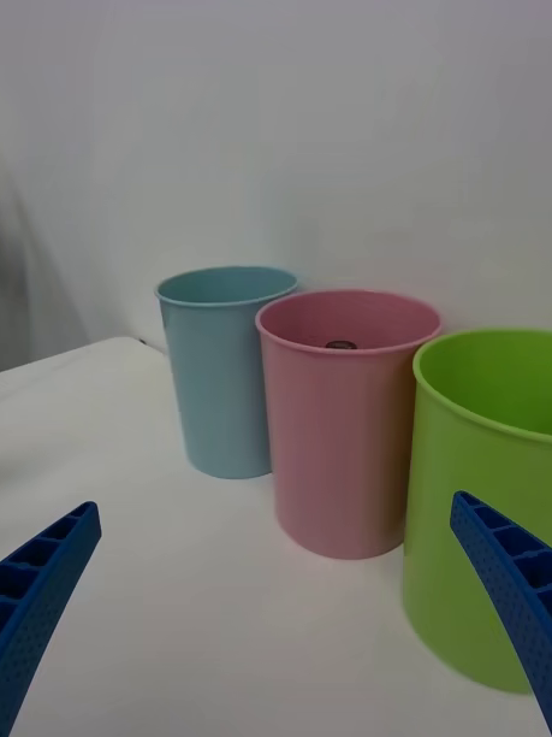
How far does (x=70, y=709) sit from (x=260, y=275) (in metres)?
0.472

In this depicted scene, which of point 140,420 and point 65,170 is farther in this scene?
point 65,170

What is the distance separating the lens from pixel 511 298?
1.332ft

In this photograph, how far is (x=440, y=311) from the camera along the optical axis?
1.509ft

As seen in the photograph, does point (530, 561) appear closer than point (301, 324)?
Yes

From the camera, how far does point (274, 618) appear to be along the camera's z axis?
0.399 metres

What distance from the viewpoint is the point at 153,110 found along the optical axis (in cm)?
68.5

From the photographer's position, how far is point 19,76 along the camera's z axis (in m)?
0.972

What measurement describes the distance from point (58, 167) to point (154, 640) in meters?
0.957

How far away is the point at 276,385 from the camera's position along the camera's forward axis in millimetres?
411

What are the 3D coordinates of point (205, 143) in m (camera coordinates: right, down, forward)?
(-0.094, -0.298, 0.629)

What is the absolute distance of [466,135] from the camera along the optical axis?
39.1 cm

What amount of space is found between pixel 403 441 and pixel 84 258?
894 millimetres

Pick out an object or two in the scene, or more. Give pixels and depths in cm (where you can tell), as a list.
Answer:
- pink bin (345,434): 38.8 cm
- cap (343,345)
- lime green bin (497,503)
- light blue bin (224,373): 50.2 cm

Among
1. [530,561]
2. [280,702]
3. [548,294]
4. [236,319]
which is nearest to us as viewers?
[530,561]

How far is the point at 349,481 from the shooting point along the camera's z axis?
0.410 metres

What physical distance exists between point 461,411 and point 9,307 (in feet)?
5.807

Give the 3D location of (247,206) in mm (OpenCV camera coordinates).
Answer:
(-37, -208, 610)
